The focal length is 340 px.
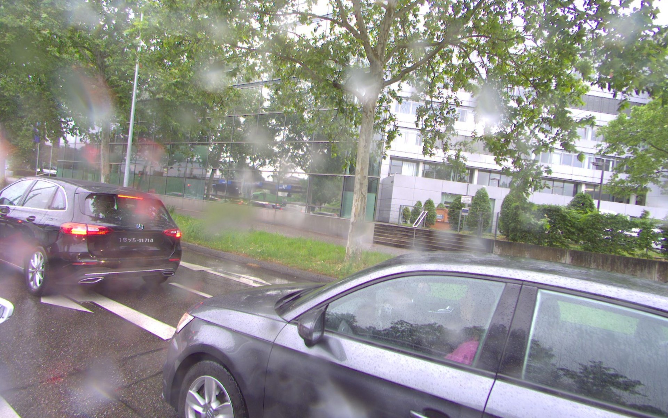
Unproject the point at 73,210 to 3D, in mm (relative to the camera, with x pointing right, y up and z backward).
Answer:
(-3383, 93, -4427)

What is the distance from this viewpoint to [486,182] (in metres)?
46.5

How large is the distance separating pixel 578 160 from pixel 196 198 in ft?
85.2

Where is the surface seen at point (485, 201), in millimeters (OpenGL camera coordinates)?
(8763, 950, -20016)

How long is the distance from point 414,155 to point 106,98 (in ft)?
114

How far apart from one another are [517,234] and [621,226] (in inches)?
149

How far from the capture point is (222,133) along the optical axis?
40612 mm

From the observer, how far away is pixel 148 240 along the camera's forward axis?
5020 millimetres

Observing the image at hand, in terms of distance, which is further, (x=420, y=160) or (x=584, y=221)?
(x=420, y=160)

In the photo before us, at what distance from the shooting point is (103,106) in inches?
681

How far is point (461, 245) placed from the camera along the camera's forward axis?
694 inches

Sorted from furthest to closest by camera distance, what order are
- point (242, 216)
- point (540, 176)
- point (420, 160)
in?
point (420, 160)
point (242, 216)
point (540, 176)

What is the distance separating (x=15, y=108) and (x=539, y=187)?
30142 mm

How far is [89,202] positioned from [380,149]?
10.2m

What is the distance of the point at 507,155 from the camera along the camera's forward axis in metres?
8.96

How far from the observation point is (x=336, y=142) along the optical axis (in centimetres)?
1413

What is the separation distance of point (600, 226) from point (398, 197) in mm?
23879

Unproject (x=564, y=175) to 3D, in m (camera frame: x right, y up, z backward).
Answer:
(30.23, 5.49, -45.31)

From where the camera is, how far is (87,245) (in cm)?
446

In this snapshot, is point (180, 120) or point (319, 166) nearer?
point (180, 120)

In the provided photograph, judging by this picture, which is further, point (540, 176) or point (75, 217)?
point (540, 176)

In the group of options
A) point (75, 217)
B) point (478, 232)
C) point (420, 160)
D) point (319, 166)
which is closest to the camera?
point (75, 217)

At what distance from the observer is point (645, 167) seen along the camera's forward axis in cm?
2542
